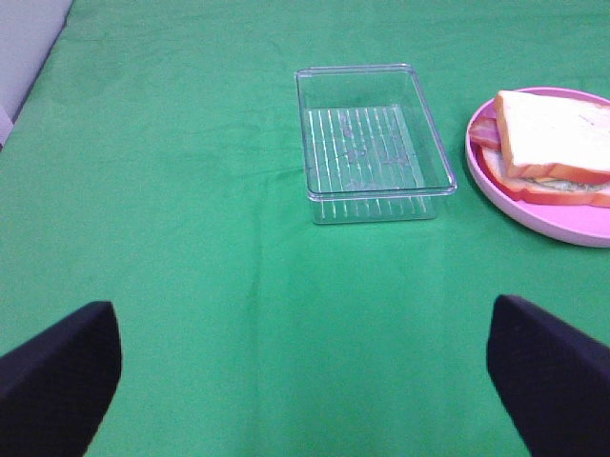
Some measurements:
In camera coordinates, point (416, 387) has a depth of 352 mm.
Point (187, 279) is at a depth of 409 mm.
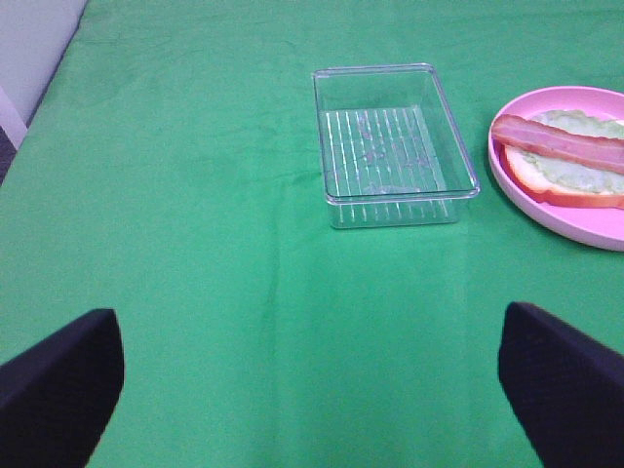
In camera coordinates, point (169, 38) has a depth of 662 mm.
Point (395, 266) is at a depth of 421 mm.
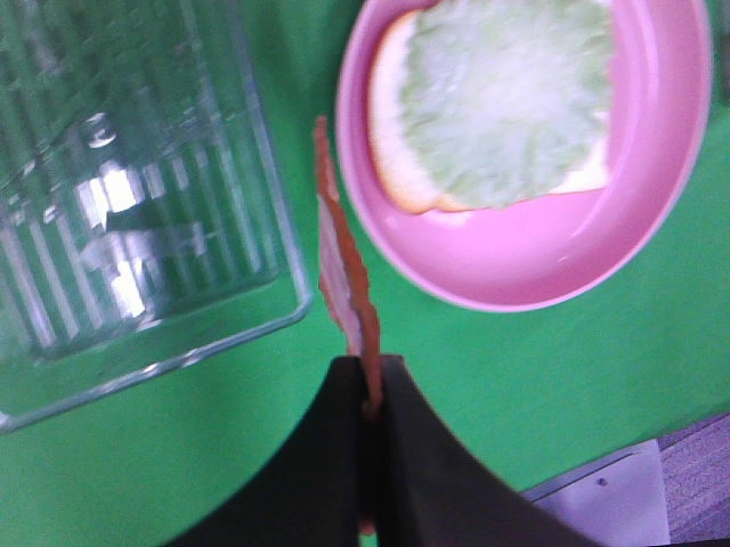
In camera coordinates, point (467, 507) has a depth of 66 mm.
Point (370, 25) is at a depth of 252 mm.
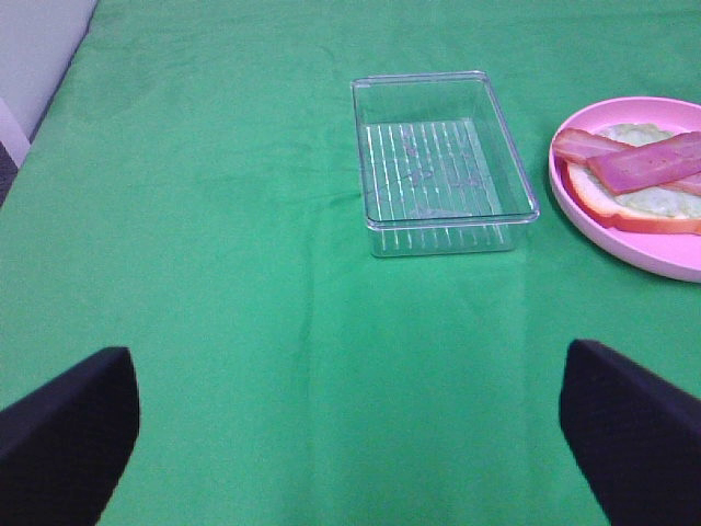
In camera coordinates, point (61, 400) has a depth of 92 mm.
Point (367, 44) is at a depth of 654 mm.
